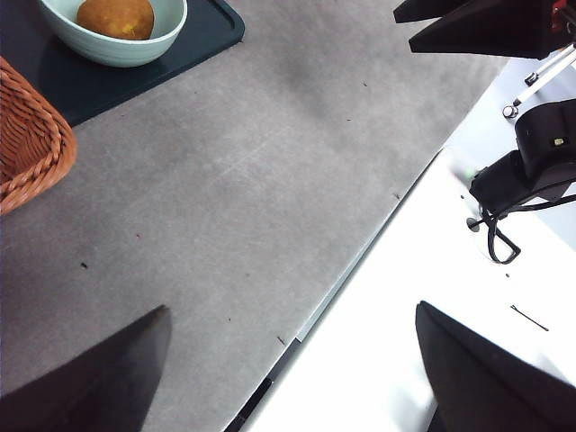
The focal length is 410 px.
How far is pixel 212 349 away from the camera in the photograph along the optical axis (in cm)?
30.6

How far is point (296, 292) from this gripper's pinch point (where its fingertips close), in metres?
0.235

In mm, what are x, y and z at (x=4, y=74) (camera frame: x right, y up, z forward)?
(-187, 92, 263)

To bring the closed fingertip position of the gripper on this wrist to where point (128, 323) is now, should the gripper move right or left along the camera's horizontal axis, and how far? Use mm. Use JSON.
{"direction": "left", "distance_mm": 118}

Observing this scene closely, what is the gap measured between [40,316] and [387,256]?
30.0 centimetres

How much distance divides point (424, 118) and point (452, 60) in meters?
0.168

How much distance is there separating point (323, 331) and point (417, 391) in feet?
0.334

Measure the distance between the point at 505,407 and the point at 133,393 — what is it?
0.082 metres

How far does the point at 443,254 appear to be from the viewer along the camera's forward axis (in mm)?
450

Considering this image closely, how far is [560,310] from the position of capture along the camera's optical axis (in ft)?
1.616

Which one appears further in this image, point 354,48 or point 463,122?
point 463,122

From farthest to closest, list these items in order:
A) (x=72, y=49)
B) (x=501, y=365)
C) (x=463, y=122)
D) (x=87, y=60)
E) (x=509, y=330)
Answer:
(x=463, y=122)
(x=509, y=330)
(x=87, y=60)
(x=72, y=49)
(x=501, y=365)

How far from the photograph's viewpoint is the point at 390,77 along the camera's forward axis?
0.556m

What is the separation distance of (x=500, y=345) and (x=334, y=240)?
0.689ft

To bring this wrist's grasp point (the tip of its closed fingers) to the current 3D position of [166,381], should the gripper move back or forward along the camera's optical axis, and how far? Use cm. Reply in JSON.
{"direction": "forward", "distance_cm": 16.1}

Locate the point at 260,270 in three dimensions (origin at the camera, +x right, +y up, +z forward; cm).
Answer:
(-2.9, -4.6, 35.1)

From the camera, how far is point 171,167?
0.357 meters

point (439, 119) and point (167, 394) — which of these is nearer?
point (167, 394)

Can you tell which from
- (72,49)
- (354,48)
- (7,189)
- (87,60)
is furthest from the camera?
(354,48)

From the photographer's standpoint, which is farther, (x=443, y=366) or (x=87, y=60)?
(x=87, y=60)

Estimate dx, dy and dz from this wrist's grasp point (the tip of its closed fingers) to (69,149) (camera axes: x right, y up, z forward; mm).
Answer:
(-145, 72, 139)

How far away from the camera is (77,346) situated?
0.271m

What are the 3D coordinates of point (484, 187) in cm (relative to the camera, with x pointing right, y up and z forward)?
(23.1, 3.5, 49.9)

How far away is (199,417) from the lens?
28.3 cm

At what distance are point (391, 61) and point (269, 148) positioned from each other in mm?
273

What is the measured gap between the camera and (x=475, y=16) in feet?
0.846

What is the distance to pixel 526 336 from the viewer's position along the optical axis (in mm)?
449
